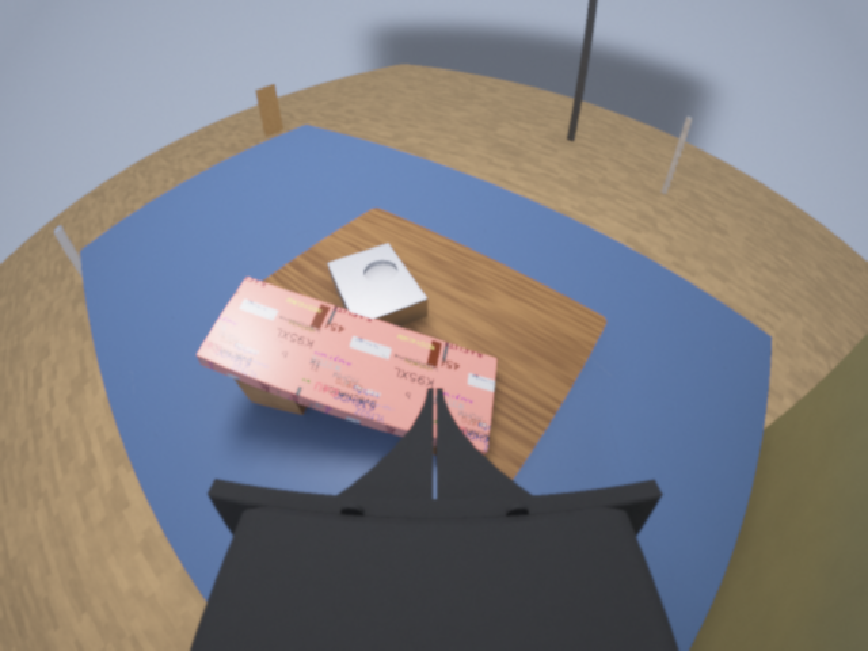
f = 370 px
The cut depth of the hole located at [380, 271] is 6 mm.
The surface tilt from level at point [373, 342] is 16°.
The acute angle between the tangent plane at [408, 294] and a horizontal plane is 0°.
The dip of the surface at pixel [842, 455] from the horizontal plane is 90°.
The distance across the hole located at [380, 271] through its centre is 33 mm.
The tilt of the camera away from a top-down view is 40°.
